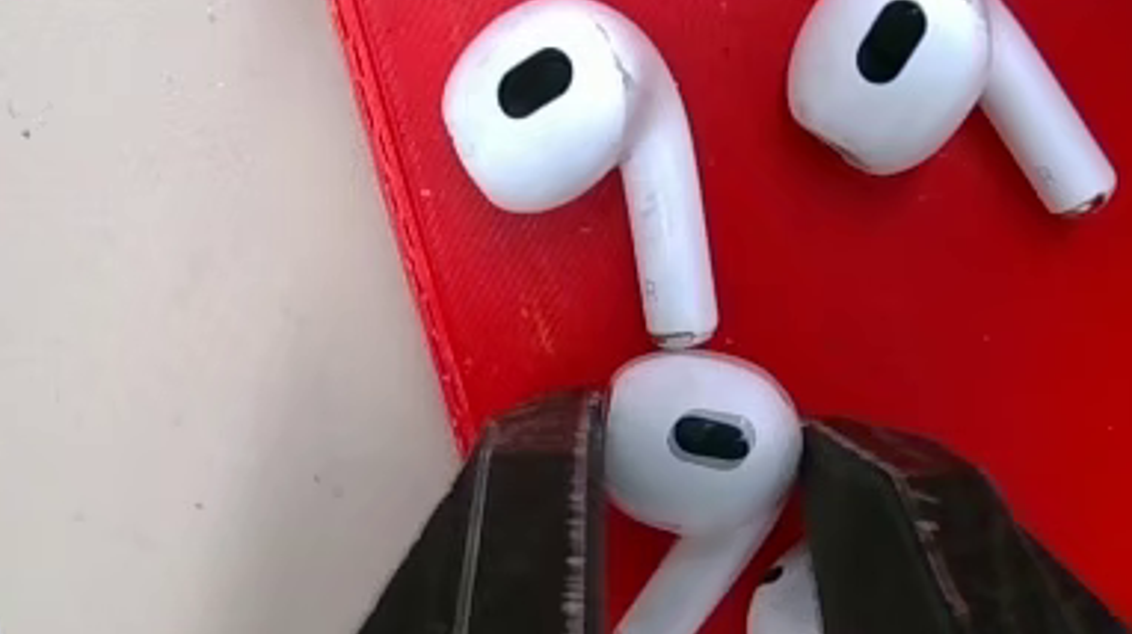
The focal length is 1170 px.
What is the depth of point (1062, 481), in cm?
11.7
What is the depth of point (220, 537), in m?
0.116
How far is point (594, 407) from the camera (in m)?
0.094
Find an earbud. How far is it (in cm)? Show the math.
Position in the image: (558, 96)
Endpoints: (477, 40), (707, 236)
Apparent span = √((707 − 477)² + (236 − 40)²) = 302 px
True span ≈ 2.6 cm
Distance from the camera = focal length × true span / apparent span = 1170 × 2.6 / 302 = 10.1 cm
